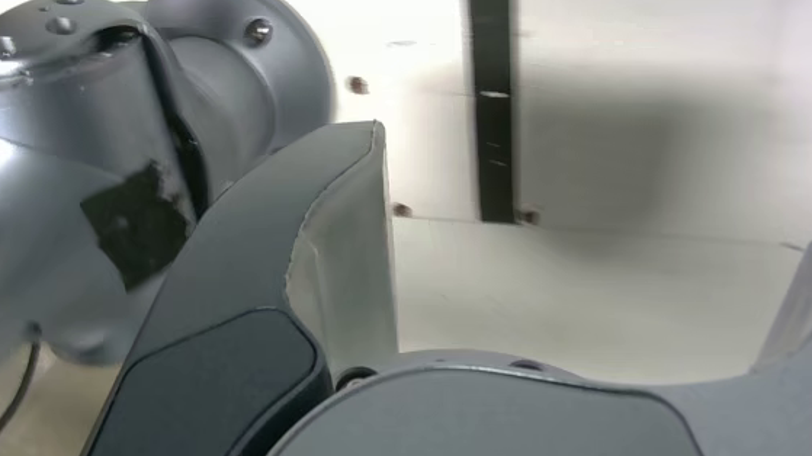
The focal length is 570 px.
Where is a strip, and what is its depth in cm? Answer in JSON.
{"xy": [491, 48], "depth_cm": 23.6}
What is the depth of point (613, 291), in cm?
28.2
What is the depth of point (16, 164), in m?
0.16
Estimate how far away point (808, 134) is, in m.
0.22
